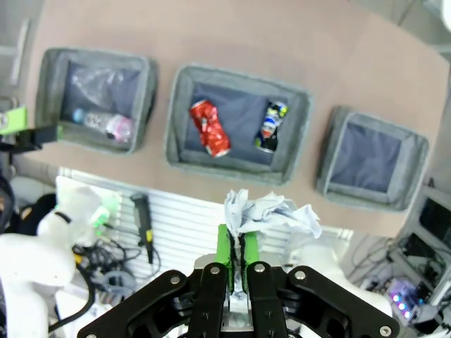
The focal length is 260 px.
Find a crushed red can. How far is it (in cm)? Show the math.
Pixel: (215, 140)
Edge pixels: (199, 101), (221, 156)
Apparent size = sqrt((221 - 199)^2 + (156 - 101)^2) = 59 px
Physical size ≈ 12.7 cm
Depth = focal length * physical size / apparent size = 260 * 12.7 / 59 = 56.0 cm
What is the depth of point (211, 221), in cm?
82.6
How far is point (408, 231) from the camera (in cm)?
158.4
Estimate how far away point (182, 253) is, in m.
0.863
